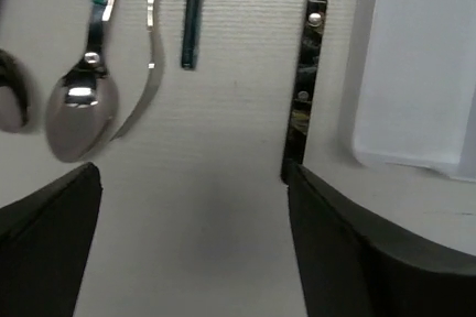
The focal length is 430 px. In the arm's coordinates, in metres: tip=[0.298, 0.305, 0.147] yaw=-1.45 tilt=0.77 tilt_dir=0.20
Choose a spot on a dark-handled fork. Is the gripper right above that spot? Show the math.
Dark-handled fork: pixel (314, 22)
Going straight down, the gripper lands at: (219, 128)
Offset right in the image ~ 0.057 m
Offset up in the image ~ 0.066 m
Image right, in the arm's axes = (cos(yaw), sin(yaw)) = (cos(-1.45), sin(-1.45)) = (0.121, -0.993)
Image up, in the arm's axes = (-sin(yaw), cos(yaw)) = (0.993, 0.121)
Move = offset right * image right + offset up * image up = 0.057 * (0.121, -0.993) + 0.066 * (0.993, 0.121) = (0.072, -0.049) m
New position = tip + move = (0.298, 0.305) + (0.072, -0.049) = (0.370, 0.256) m
Distance to move = sqrt(0.072**2 + (-0.049)**2) = 0.087 m
Lined up (within 0.02 m)? 0.087 >= 0.02, so no
